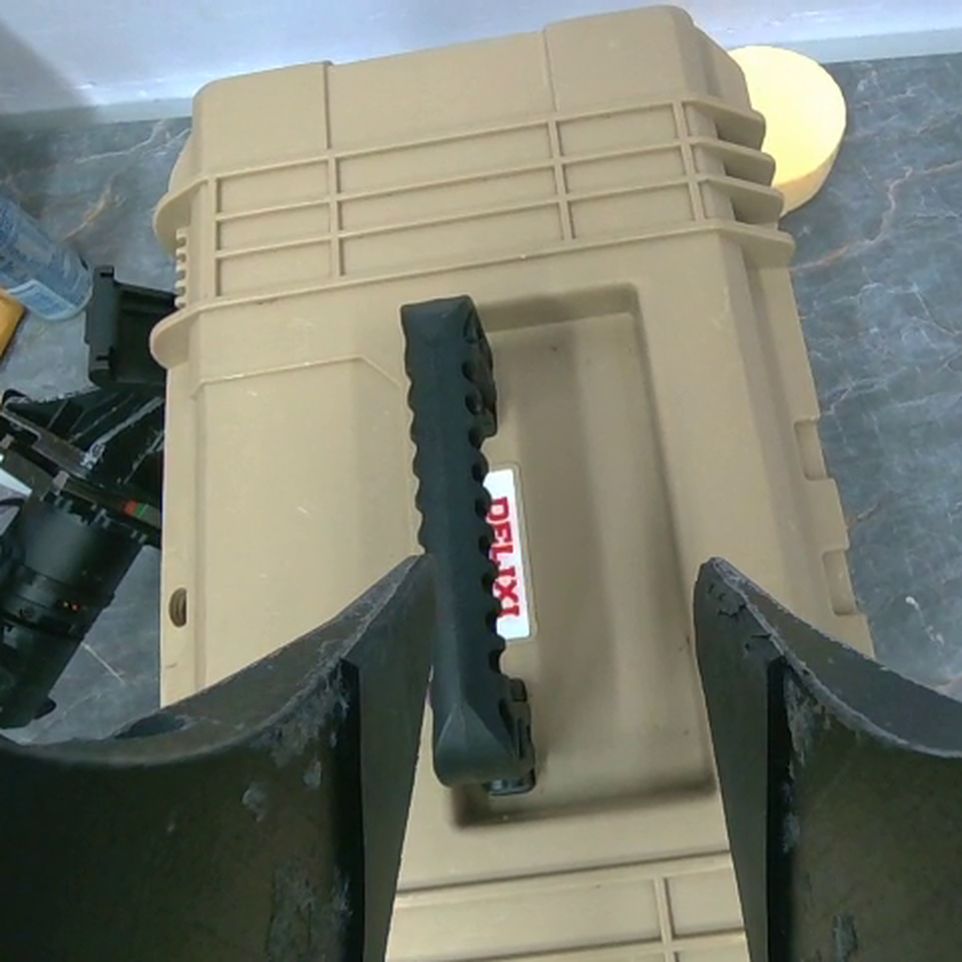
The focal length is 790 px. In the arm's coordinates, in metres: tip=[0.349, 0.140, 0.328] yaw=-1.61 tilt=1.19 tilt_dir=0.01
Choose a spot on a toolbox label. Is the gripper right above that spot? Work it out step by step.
Toolbox label: pixel (522, 626)
Spot straight below the gripper: (598, 639)
Offset right in the picture ≈ -0.024 m
Offset up in the picture ≈ 0.004 m
Picture right, in the arm's axes = (cos(yaw), sin(yaw)) = (cos(-1.61), sin(-1.61)) = (-0.039, -0.999)
Picture up, in the arm's axes = (-sin(yaw), cos(yaw)) = (0.999, -0.039)
Move = offset right * picture right + offset up * picture up = -0.024 * (-0.039, -0.999) + 0.004 * (0.999, -0.039) = (0.005, 0.024) m
Target = tip + move = (0.349, 0.140) + (0.005, 0.024) = (0.354, 0.164) m
Distance to move = sqrt(0.005^2 + 0.024^2) = 0.025 m
Lined up (within 0.02 m)? 0.025 >= 0.02, so no
